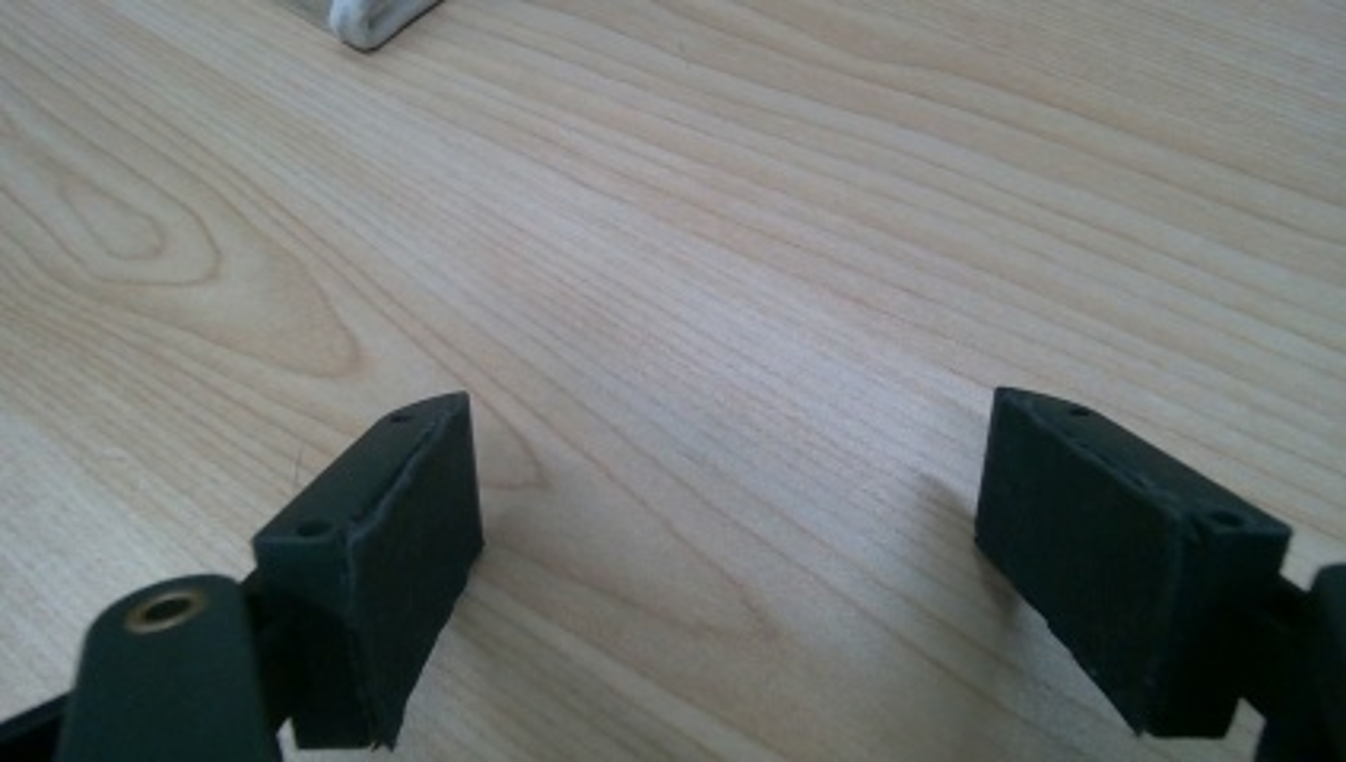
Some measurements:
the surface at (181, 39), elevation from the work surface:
0 mm
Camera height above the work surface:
102 mm
